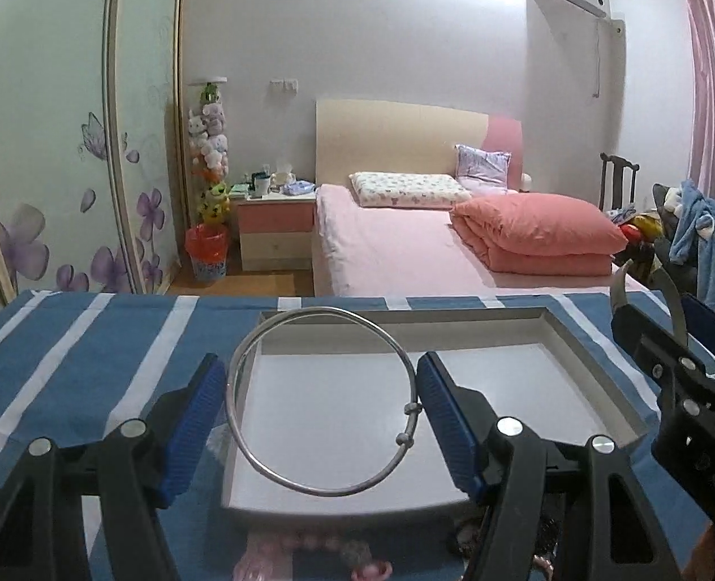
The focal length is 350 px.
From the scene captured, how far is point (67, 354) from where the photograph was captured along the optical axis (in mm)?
273

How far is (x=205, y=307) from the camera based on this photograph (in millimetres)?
385

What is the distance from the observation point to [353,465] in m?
0.223

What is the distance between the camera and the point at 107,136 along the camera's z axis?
105.0 centimetres

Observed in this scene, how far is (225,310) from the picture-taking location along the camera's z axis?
38.3cm

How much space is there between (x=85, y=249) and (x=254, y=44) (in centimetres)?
157.2

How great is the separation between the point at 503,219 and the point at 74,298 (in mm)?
1257

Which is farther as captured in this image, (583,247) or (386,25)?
(386,25)

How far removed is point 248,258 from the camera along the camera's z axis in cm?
198.1

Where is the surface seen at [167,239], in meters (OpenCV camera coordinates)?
(-1.101, -0.294, 1.796)

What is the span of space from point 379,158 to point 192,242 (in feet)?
4.075

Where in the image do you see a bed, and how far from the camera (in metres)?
(409, 255), 1.315 metres

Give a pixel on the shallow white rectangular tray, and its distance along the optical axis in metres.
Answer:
(512, 380), 0.307 metres

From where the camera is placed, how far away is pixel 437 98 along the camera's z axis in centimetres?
199.8

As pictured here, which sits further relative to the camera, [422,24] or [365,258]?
[422,24]

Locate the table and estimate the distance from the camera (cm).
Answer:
(58, 357), 26.5 cm

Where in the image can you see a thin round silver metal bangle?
(321, 402)

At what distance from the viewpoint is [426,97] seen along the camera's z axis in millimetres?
1983

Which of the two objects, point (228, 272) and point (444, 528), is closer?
point (444, 528)

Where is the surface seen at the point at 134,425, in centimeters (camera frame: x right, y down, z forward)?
(-5.4, 3.4, 6.8)

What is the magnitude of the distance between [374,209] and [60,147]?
1458 mm
